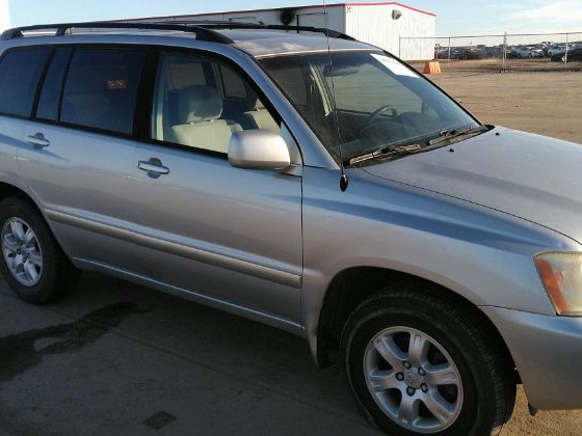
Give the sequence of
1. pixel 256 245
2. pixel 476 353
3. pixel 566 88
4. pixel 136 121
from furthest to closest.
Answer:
1. pixel 566 88
2. pixel 136 121
3. pixel 256 245
4. pixel 476 353

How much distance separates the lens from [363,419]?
330 centimetres

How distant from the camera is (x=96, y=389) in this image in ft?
12.2

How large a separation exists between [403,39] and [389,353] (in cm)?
4683

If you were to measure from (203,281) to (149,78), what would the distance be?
4.09ft

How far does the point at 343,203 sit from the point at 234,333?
1634mm

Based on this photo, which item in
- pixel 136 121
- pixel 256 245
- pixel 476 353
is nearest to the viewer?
pixel 476 353

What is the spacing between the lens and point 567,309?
8.25ft

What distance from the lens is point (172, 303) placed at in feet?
15.9

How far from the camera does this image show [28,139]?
15.0 ft

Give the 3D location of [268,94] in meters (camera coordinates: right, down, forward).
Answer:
(-0.11, -0.63, 3.45)

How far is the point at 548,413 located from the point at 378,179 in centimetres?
145

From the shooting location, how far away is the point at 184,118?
12.8 ft

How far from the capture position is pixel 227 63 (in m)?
3.64

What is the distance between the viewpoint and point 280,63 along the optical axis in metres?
3.66

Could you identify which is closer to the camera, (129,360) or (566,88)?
(129,360)

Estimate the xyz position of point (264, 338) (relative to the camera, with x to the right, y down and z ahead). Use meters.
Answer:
(-0.16, 0.76, 4.25)

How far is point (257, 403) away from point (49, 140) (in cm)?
220

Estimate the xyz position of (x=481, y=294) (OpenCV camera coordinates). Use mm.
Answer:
(751, 301, 2633)

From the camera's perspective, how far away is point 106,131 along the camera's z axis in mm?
4136

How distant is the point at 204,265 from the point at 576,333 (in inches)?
76.6

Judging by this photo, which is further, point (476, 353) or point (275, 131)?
point (275, 131)

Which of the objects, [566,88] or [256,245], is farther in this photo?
[566,88]
